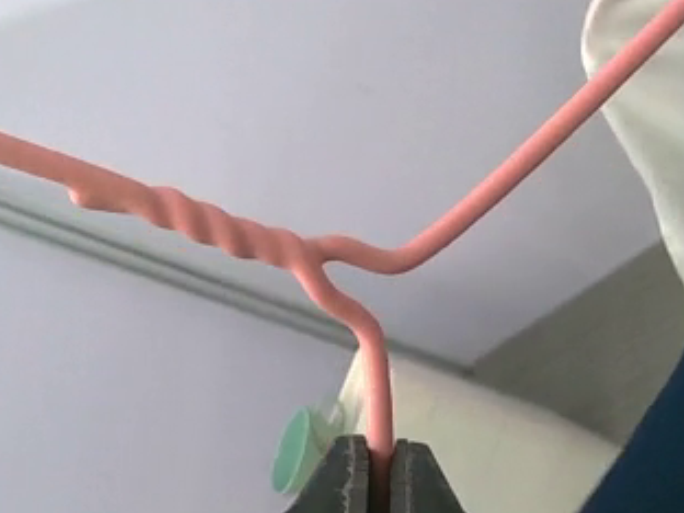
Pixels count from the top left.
Could you check which is nearer to the camera, point <301, 115> or point <75, 224>? -> point <301, 115>
How far from the camera would you say point <636, 371> is? In cm, please. -> 89
Is point <220, 9> more than 160 cm from where the picture was taken? -> no
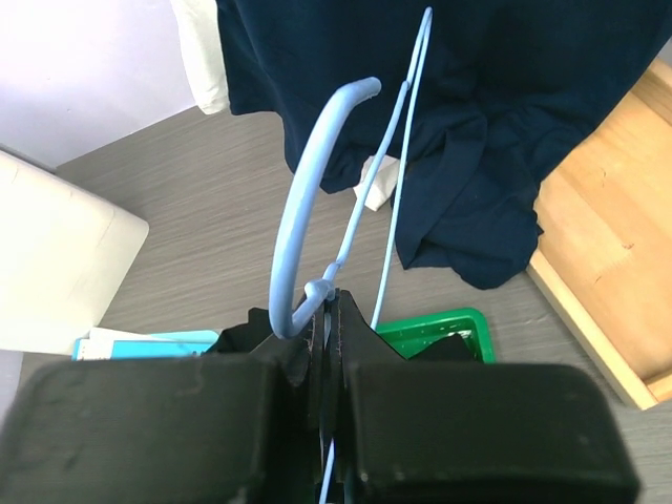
Could you check which is nearer to the camera, point <478, 318> or point <306, 337>? -> point <306, 337>
How far from the camera would you say point <612, 129> is? In cm, please. -> 48
Is point <450, 251> more than 70 cm from where the picture was taken? -> no
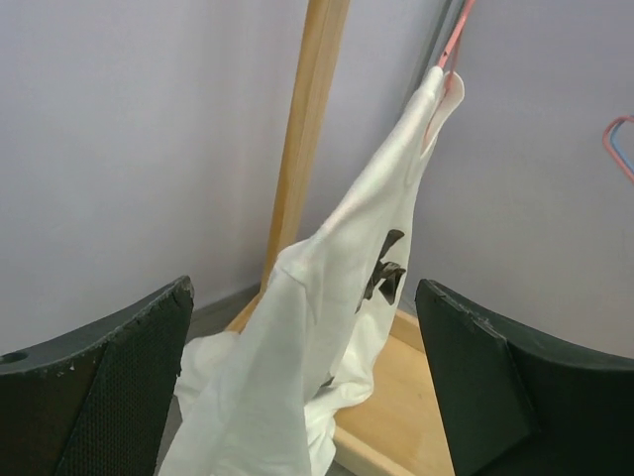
Could you check which is nearer to the camera, point <103, 89> or point <608, 221>? -> point <103, 89>
How far from the camera would you say point <148, 195> is? In cm, please. -> 44
Is point <519, 360> more than 4 cm from where the picture was taken? -> yes
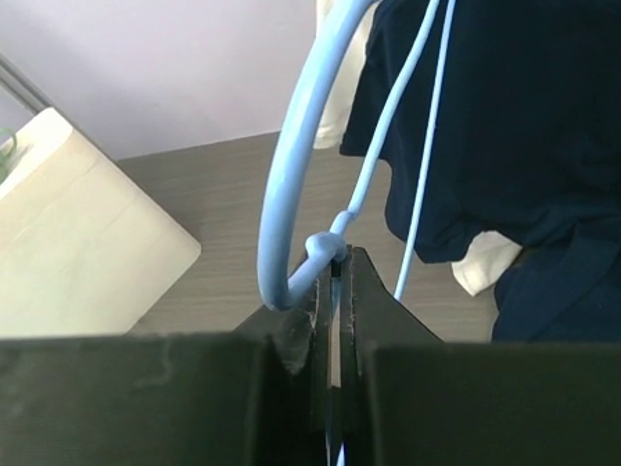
Could you check which is nearer to the camera, point <97, 290> or point <221, 125>? -> point <97, 290>
How far from the camera would you say point <480, 149> is? In cm, please. -> 41
Is point <441, 28> more than 20 cm from where the picture was taken? -> yes
